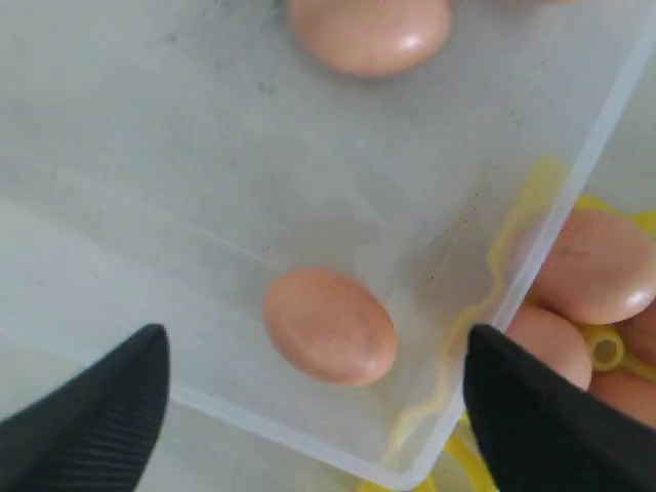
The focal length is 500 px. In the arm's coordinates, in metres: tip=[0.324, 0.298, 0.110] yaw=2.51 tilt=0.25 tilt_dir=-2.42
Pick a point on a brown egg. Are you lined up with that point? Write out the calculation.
Brown egg: pixel (329, 327)
Where the gripper would land: (309, 277)
Gap right in the picture: about 0.007 m
Gap up in the picture: about -0.017 m
Picture right, in the arm's axes = (cos(yaw), sin(yaw)) = (cos(2.51), sin(2.51)) = (-0.807, 0.590)
Picture up, in the arm's axes = (-sin(yaw), cos(yaw)) = (-0.590, -0.807)
Move = gap right * picture right + gap up * picture up = 0.007 * (-0.807, 0.590) + (-0.017) * (-0.590, -0.807) = (0.004, 0.018) m
Goal = tip + move = (0.324, 0.298) + (0.004, 0.018) = (0.328, 0.316) m
Distance to move = sqrt(0.004^2 + 0.018^2) = 0.018 m
Lined up (within 0.02 m)? 0.018 < 0.02, so yes
